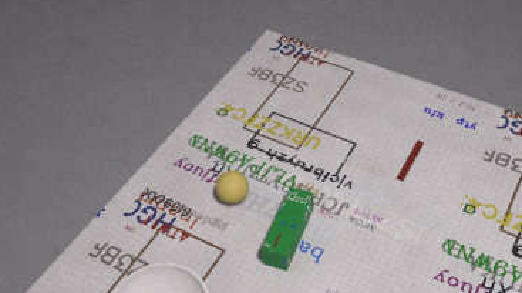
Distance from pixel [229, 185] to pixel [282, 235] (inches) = 3.6
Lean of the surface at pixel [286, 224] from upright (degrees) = 90
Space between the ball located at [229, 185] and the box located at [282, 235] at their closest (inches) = 1.9
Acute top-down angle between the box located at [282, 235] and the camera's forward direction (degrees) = 25
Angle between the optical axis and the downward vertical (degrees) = 43
